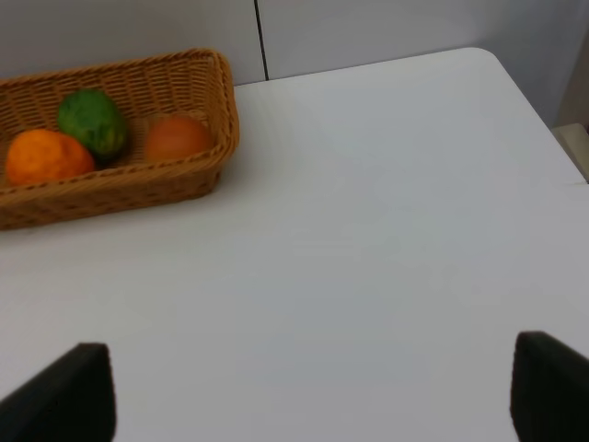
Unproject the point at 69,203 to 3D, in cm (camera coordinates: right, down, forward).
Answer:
(-20.4, -1.9, 51.0)

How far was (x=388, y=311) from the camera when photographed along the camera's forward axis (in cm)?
43.3

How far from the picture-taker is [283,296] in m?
0.454

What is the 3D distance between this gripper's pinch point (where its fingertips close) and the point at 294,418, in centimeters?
28.1

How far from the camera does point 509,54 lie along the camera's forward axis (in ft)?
2.334

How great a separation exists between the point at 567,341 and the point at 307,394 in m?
0.190

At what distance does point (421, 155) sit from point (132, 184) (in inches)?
11.12

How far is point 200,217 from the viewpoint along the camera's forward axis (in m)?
0.529

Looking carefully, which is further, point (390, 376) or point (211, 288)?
point (211, 288)

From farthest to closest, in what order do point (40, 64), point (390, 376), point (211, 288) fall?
1. point (40, 64)
2. point (211, 288)
3. point (390, 376)

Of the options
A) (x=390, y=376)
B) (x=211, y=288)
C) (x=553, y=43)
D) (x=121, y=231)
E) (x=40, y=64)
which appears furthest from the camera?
(x=553, y=43)

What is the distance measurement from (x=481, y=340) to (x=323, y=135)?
0.925 ft

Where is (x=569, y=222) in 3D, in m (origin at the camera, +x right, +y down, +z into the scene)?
(0.237, -0.002, 0.479)

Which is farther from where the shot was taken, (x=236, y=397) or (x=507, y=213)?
(x=507, y=213)

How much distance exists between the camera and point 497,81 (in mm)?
637

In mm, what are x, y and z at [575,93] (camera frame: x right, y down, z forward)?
(390, -181, 773)

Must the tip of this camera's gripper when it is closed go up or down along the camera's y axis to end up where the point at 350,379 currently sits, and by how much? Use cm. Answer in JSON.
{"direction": "down", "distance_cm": 8.0}

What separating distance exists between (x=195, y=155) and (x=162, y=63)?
0.599 feet

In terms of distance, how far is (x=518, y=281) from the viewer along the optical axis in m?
0.442

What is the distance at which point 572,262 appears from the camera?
1.474 ft

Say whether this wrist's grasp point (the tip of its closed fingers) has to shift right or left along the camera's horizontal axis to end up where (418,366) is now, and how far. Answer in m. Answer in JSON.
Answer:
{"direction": "right", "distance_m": 0.085}

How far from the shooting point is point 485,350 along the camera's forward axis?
402 mm

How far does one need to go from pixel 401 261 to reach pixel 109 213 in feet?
0.928

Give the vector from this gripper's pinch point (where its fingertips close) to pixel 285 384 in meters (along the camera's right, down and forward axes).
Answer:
(-0.010, 0.084, 0.280)

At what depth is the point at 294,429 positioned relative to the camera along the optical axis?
376 millimetres

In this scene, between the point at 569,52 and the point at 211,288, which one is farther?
the point at 569,52

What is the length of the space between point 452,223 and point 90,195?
1.063ft
